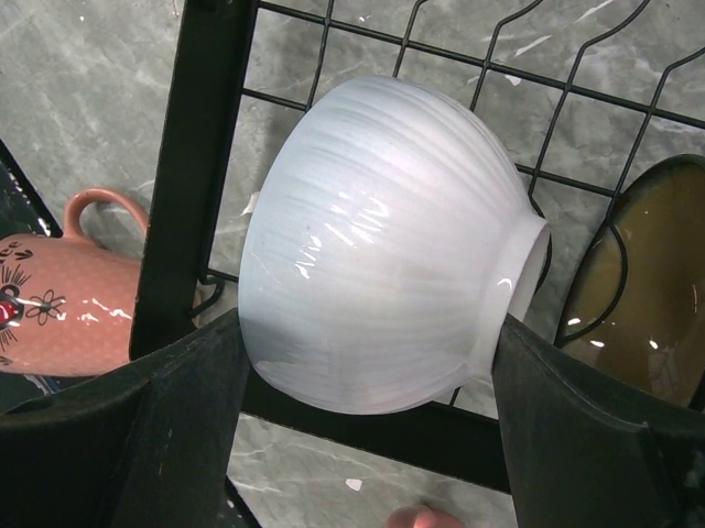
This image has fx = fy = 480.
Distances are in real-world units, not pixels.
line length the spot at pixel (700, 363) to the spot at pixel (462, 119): 0.09 m.
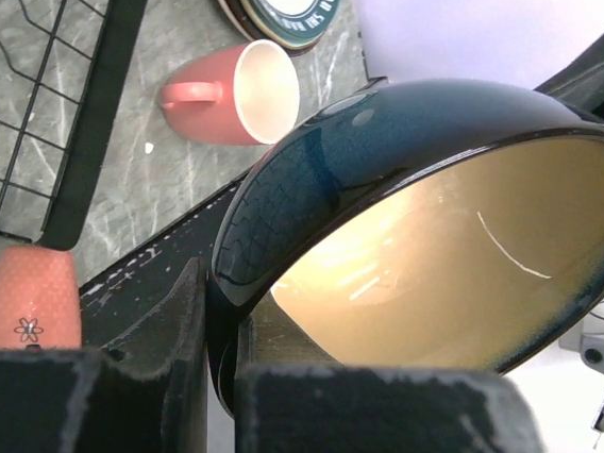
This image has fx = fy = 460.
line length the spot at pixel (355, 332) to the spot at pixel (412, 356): 0.02 m.
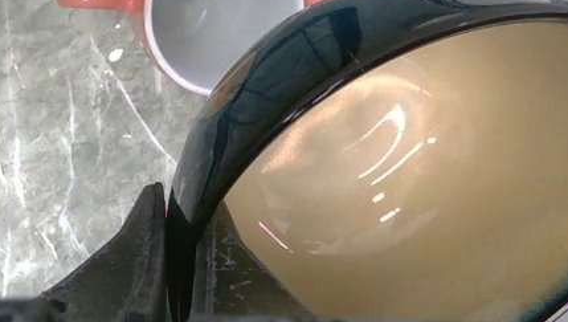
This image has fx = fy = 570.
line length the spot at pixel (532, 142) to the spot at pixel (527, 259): 0.04 m.
